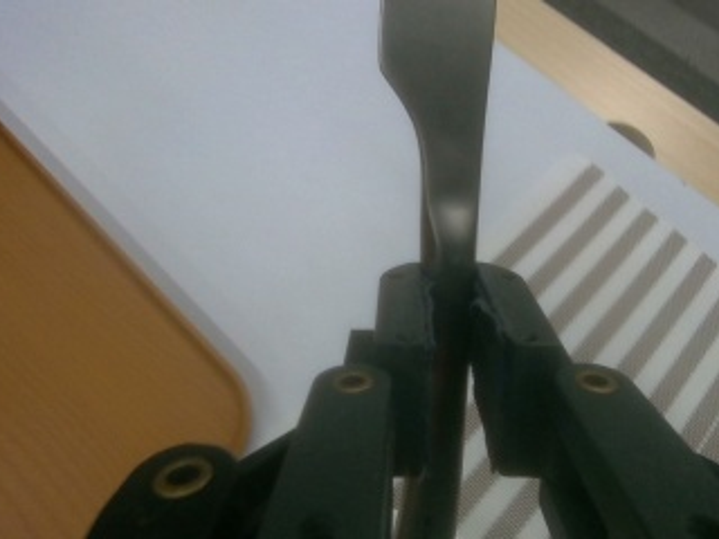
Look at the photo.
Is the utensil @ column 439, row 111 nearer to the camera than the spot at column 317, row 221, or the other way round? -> The utensil @ column 439, row 111.
